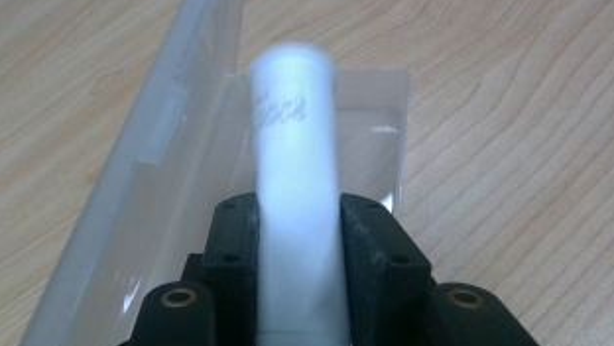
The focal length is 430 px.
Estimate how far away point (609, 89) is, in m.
0.158
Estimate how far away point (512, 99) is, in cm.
16.5
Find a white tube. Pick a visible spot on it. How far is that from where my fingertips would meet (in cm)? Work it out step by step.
Where the fingertips would meet: pixel (294, 246), depth ~ 11.4 cm
White tube: pixel (294, 197), depth ~ 9.9 cm
Ahead = object depth - fingertip depth = 9.9 - 11.4 = -1.5 cm
Right of the fingertips ~ -0.1 cm
Down from the fingertips ~ -1.2 cm
Distance = sqrt(ahead**2 + right**2 + down**2) = sqrt((-1.5)**2 + (-0.1)**2 + (-1.2)**2) = 1.9 cm
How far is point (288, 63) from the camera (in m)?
0.119
